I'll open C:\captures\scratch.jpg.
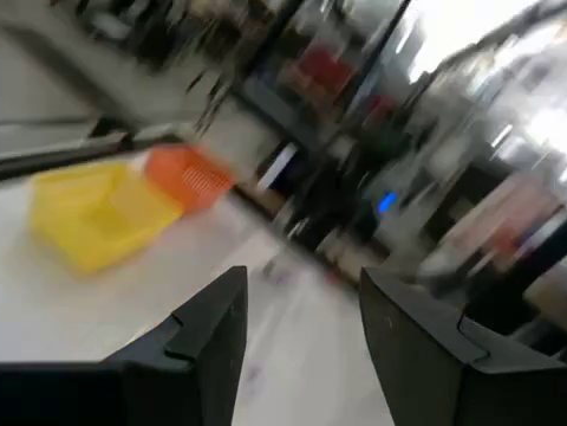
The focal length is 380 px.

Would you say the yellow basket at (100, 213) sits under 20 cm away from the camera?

nope

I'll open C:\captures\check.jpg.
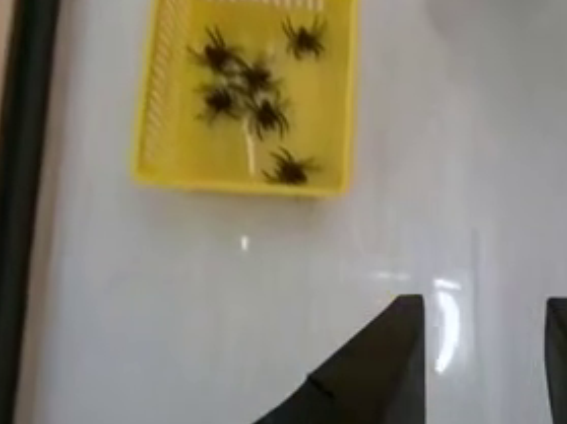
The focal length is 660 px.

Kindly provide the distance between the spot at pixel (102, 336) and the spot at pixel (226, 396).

7.6 cm

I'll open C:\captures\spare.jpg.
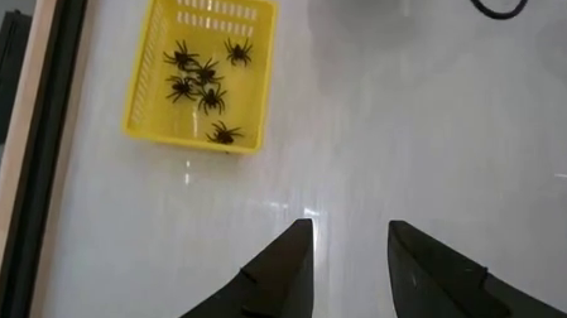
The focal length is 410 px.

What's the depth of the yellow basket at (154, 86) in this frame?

39.5 cm

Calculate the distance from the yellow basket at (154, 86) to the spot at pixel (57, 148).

10.0 cm

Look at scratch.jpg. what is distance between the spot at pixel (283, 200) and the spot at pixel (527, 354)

89.8 cm

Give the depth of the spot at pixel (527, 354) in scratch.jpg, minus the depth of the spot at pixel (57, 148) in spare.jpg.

-31.4 cm

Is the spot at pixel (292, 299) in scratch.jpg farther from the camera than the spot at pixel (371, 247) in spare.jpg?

yep

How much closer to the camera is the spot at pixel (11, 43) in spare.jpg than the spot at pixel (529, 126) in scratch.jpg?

244.0 cm

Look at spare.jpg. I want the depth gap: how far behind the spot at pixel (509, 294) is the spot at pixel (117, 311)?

29.0 cm

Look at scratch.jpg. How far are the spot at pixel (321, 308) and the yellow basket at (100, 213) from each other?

39.4 cm

